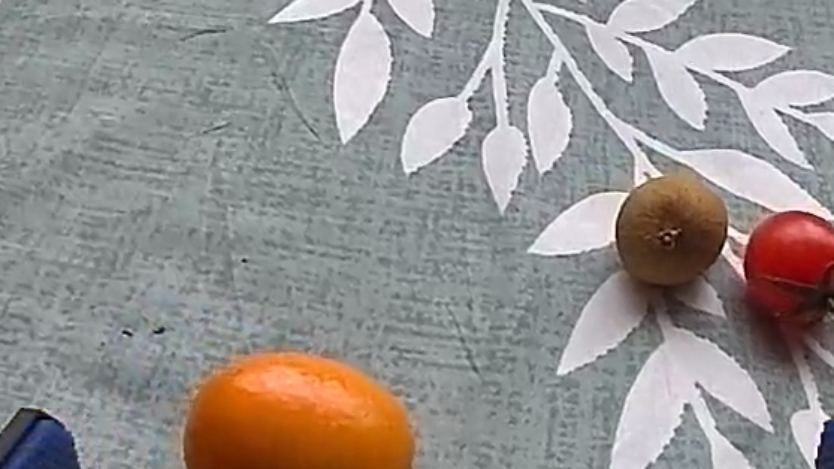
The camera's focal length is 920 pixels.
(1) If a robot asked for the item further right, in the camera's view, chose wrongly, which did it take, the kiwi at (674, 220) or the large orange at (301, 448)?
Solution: the large orange
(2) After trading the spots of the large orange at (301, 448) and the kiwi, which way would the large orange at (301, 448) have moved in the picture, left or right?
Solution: right
